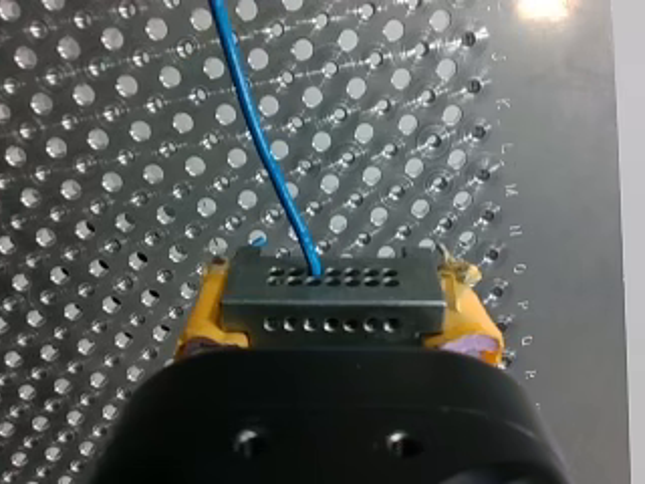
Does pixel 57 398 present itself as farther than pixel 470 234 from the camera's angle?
Yes

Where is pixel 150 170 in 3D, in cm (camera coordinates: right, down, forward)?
(-8.0, -3.3, 28.3)

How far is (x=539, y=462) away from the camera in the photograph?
71mm

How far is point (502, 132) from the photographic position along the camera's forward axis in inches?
10.76

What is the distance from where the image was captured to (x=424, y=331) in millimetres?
118

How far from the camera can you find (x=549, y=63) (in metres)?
0.263

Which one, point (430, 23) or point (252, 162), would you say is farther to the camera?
point (252, 162)

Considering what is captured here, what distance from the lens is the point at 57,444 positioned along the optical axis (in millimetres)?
334

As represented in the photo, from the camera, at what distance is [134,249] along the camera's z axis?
29.5 centimetres

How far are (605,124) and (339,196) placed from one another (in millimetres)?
124

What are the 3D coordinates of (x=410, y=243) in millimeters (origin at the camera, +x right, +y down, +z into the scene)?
(42, 0, 291)

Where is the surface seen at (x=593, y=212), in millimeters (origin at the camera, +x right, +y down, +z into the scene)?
(128, -14, 285)

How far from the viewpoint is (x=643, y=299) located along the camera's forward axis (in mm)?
311

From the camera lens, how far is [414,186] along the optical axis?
0.282 meters

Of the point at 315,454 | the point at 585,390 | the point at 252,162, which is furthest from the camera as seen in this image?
the point at 585,390

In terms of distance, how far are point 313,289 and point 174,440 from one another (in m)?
0.053

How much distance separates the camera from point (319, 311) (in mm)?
117

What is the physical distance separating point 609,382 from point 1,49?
0.333 meters

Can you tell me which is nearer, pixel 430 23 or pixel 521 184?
pixel 430 23

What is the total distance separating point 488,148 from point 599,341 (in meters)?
0.118

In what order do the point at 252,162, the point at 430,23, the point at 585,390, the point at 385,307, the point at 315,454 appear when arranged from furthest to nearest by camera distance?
1. the point at 585,390
2. the point at 252,162
3. the point at 430,23
4. the point at 385,307
5. the point at 315,454

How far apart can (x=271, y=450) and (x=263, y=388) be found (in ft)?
0.036

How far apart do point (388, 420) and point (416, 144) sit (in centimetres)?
21.6
